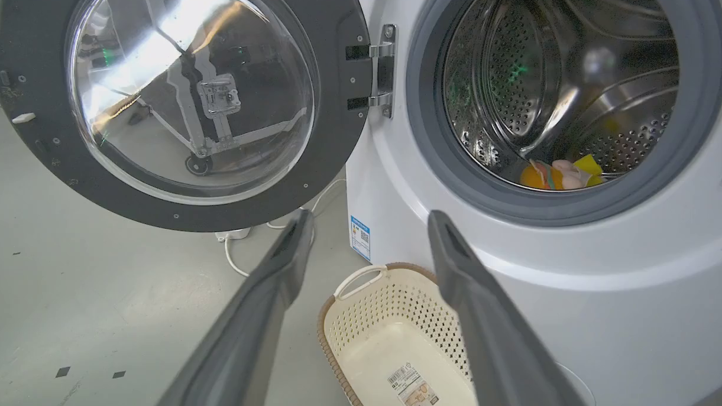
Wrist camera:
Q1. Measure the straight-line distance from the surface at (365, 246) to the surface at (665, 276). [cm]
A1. 52.3 centimetres

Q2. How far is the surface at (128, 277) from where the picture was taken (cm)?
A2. 74.7 centimetres

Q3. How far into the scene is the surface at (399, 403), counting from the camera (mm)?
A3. 492 millimetres

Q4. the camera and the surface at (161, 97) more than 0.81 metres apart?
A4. No

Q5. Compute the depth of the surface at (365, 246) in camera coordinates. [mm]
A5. 705 millimetres

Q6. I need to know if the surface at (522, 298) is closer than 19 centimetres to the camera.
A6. No

